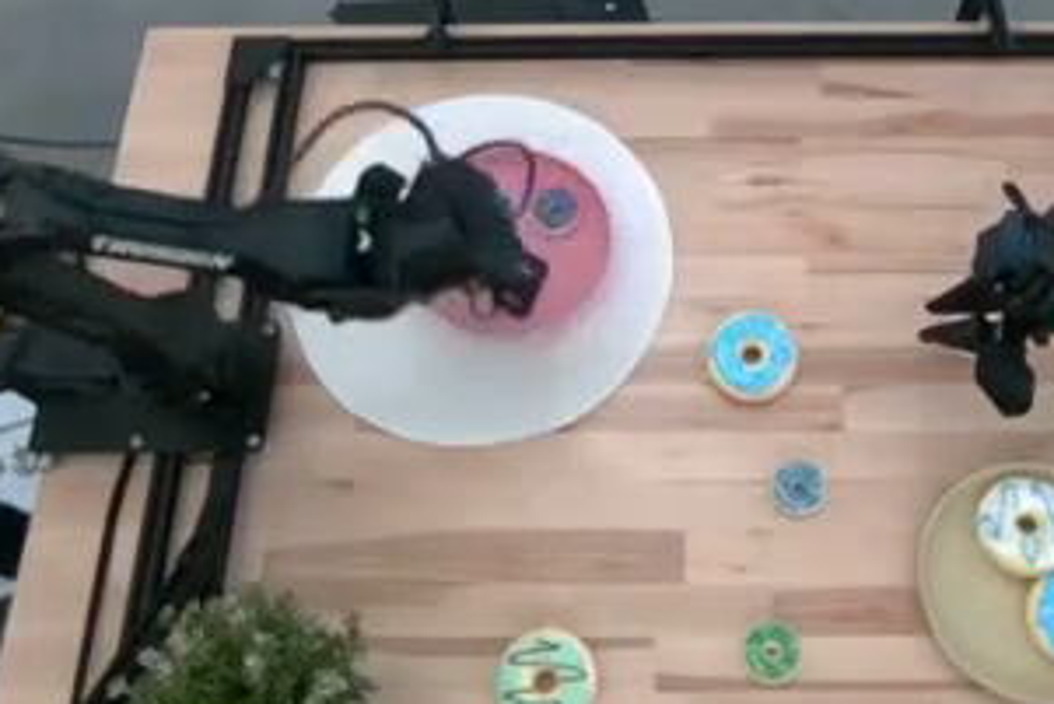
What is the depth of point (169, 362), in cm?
88.4
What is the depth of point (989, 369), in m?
0.872
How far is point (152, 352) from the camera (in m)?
0.877
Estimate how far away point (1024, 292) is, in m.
0.860
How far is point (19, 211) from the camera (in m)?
0.679
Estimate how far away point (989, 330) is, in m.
0.920
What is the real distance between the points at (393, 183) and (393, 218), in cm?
12.6
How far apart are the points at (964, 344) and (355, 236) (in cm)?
51.1
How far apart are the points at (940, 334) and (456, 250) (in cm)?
42.1
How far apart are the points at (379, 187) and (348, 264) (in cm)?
16.8
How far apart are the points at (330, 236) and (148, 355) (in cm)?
21.0
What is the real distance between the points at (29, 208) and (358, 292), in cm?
21.4
